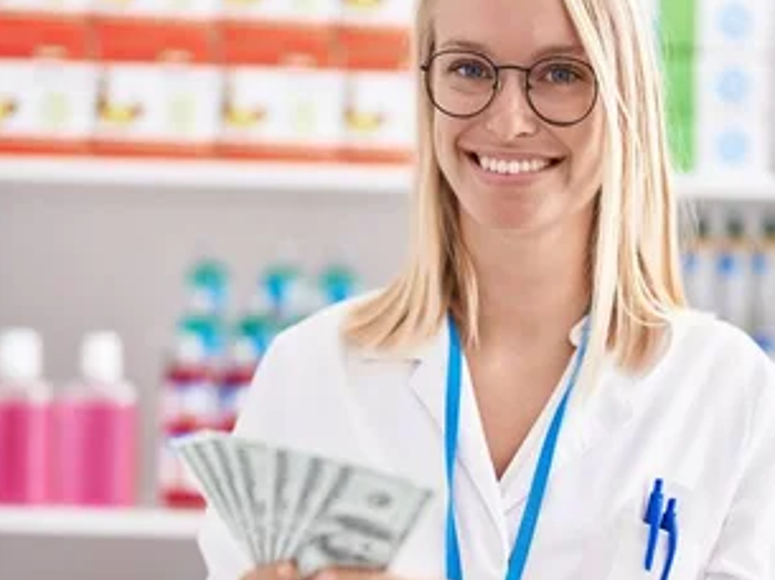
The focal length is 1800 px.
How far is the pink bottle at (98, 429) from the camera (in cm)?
294.5
